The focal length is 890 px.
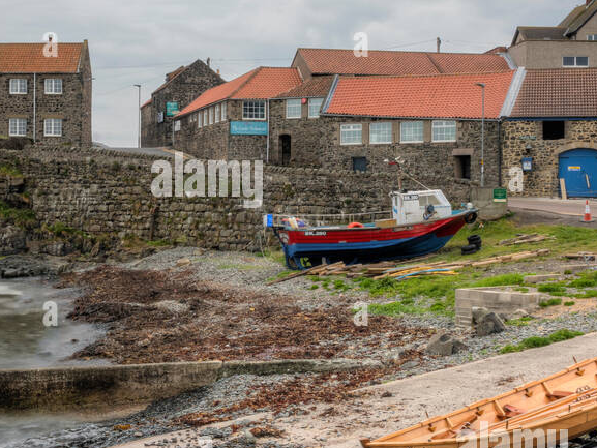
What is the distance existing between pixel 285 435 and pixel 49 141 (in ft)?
152

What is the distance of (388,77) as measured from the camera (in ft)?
153

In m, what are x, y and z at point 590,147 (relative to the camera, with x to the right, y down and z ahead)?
(12.39, -3.28, 39.58)

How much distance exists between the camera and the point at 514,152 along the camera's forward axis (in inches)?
1593

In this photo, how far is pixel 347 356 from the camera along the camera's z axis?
1711 centimetres

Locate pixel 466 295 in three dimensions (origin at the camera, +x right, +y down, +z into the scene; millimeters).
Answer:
(3480, 1499, 19096)

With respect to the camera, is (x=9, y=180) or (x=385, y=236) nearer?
(x=385, y=236)

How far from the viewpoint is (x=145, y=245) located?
3922 centimetres

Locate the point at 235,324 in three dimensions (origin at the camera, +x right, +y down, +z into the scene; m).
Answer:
(-1.57, 2.48, 21.91)

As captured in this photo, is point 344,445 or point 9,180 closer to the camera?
point 344,445

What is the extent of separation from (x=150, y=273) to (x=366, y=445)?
25.0 meters

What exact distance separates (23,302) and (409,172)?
1924 cm

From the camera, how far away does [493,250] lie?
27960 mm

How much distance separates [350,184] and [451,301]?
1648cm

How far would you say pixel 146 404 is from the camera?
15399 mm

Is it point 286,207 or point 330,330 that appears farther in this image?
point 286,207

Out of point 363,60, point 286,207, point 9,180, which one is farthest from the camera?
point 363,60

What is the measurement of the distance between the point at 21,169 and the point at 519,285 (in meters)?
29.7

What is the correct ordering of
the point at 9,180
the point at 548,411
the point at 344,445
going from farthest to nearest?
1. the point at 9,180
2. the point at 344,445
3. the point at 548,411

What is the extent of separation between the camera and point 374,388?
14.2 m

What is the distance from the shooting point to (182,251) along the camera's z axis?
37.3 m

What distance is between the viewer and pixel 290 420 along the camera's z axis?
13151 millimetres

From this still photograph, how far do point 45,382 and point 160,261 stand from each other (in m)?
20.9
